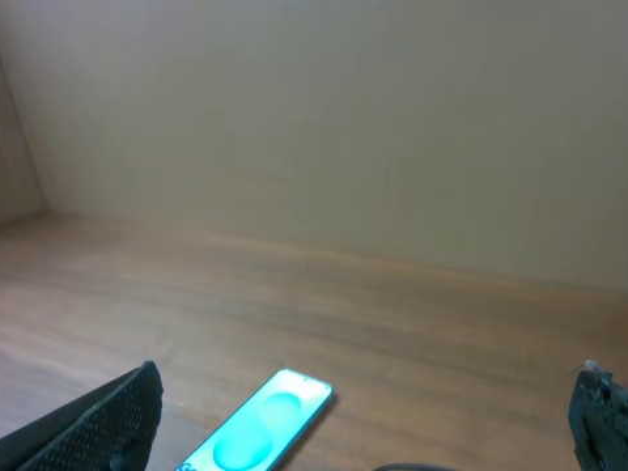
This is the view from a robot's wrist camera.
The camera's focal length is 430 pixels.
Is the phone positioned to the left or right of the gripper in this frame?
[A] left
[B] right
Answer: [A]
Forward gap along the tool axis between gripper tips and the phone?
[A] 18.2 centimeters
[B] 9.7 centimeters
[C] 34.2 centimeters
Answer: [A]
